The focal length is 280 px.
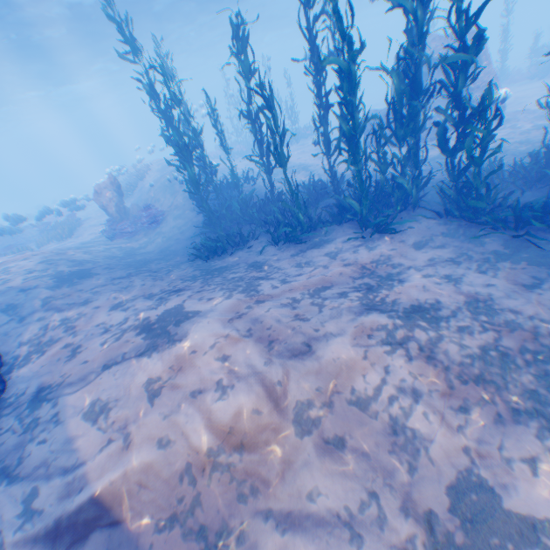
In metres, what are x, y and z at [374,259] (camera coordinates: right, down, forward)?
(2.48, -0.38, 6.99)

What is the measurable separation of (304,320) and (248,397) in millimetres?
1588

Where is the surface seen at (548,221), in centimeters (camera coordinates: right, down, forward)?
(617, -121, 628)

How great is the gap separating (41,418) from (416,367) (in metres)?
5.70

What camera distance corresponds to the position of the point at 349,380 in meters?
3.98

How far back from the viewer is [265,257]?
8.53 m

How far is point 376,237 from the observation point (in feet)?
26.0

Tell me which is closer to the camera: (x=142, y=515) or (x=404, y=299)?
(x=142, y=515)

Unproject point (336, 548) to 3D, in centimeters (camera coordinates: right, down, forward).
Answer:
(68, 301, 305)

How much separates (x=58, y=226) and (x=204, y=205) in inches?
632

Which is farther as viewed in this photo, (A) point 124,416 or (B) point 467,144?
(B) point 467,144

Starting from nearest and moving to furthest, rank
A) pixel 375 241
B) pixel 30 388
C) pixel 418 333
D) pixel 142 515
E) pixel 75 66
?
pixel 142 515 < pixel 418 333 < pixel 30 388 < pixel 375 241 < pixel 75 66

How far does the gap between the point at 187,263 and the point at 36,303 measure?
4.03m

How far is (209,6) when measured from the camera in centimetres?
2633

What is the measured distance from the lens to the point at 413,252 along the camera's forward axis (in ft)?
22.4

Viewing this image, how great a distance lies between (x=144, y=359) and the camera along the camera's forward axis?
181 inches

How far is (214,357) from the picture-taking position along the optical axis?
4311 mm

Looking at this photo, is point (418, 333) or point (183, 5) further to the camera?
point (183, 5)

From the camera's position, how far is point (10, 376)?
5367 millimetres

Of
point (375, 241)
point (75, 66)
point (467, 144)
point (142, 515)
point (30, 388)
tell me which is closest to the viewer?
point (142, 515)

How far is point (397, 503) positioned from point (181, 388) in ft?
10.0

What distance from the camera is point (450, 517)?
3078 millimetres

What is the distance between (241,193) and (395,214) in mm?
6915
